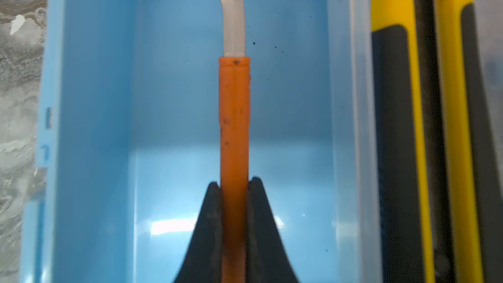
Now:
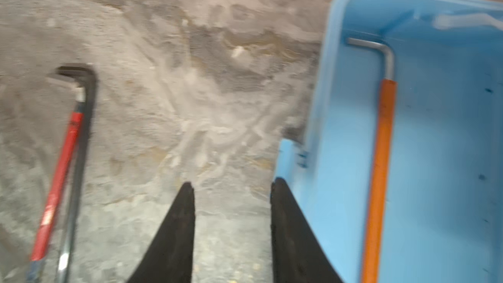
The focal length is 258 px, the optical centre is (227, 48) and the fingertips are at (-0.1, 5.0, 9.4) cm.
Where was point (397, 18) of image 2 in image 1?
out of view
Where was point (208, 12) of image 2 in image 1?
out of view
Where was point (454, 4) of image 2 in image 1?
out of view
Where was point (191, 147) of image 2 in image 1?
out of view
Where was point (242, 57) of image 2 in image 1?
[25, 31]
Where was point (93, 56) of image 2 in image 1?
out of view
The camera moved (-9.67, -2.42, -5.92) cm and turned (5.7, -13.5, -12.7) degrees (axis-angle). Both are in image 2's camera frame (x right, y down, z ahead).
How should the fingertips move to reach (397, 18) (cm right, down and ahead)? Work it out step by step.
Same point in image 1: out of view, so can't triangulate
Depth by eye ≈ 19.1 cm
Right of the camera ≈ 12.7 cm
Down from the camera ≈ -2.1 cm
Offset = (right, down, depth) - fingertips = (12.7, -2.1, 19.1) - (-0.1, 5.0, 9.4) = (12.8, -7.1, 9.7) cm
Between the fingers? no
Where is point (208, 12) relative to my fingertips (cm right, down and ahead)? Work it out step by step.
Same point in image 1: out of view, so can't triangulate
Depth by eye ≈ 26.3 cm
Right of the camera ≈ -1.9 cm
Down from the camera ≈ -3.5 cm
Offset = (right, down, depth) - fingertips = (-1.9, -3.5, 26.3) - (-0.1, 5.0, 9.4) = (-1.8, -8.5, 16.9) cm
Between the fingers? no
